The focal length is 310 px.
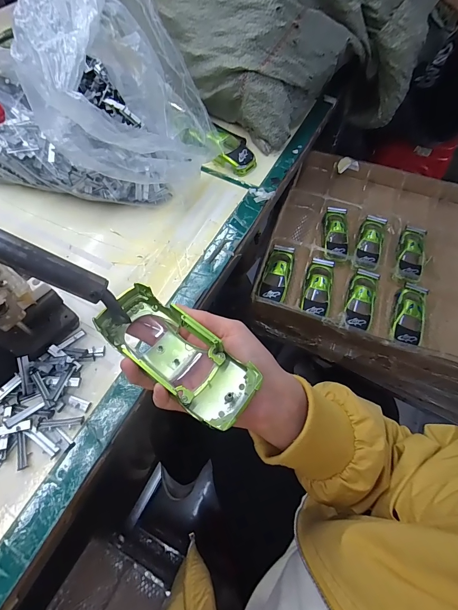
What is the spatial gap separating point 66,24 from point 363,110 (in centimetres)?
67.5

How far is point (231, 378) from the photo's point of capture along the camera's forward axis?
0.24 meters

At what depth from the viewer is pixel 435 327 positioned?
22.96 inches

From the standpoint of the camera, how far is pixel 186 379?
0.830 feet

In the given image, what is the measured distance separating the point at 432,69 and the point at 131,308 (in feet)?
4.58

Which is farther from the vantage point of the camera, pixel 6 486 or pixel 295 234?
pixel 295 234

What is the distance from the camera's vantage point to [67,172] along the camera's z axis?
0.42 metres

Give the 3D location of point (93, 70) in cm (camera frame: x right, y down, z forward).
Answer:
(-22.2, -38.3, 48.9)

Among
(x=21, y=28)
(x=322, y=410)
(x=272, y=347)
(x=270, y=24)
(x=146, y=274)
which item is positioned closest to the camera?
(x=322, y=410)

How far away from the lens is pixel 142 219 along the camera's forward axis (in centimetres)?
45.9

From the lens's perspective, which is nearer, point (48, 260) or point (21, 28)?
point (48, 260)

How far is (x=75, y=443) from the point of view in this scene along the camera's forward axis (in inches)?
12.40

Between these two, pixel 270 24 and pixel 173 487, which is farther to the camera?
pixel 173 487

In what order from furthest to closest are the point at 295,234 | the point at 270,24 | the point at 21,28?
the point at 295,234 → the point at 270,24 → the point at 21,28

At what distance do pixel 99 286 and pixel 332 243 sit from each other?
55.7cm

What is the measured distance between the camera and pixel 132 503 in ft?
2.59

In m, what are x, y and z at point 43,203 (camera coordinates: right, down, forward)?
(-0.289, -0.159, 0.472)

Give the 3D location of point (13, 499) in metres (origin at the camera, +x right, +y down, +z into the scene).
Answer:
(-0.201, 0.181, 0.291)

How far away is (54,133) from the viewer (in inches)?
13.53

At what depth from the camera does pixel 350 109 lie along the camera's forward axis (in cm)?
75.5

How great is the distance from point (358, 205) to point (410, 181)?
205 mm

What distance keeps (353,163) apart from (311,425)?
2.351ft

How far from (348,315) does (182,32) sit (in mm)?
555
